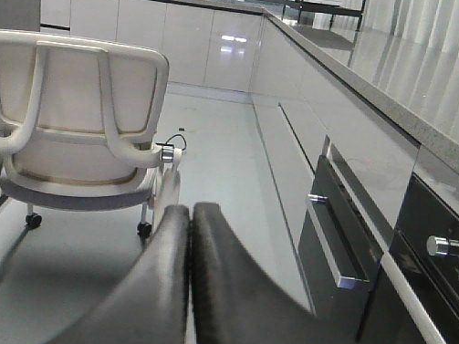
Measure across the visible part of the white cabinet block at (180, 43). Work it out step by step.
Actual size ≈ 39.0 cm
Edge pixels: (163, 41), (208, 48)
Size in the image = sqrt((208 - 163)^2 + (48 - 41)^2) = 46 px
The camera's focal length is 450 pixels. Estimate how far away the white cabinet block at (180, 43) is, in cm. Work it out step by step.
Distance from the camera = focal length * actual size / size in the image = 450 * 39.0 / 46 = 381.5 cm
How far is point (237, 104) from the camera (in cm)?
390.5
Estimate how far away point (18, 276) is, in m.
1.496
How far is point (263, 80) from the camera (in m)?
3.347
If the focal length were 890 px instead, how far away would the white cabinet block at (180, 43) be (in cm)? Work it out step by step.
Distance from the camera = focal length * actual size / size in the image = 890 * 39.0 / 46 = 754.6 cm
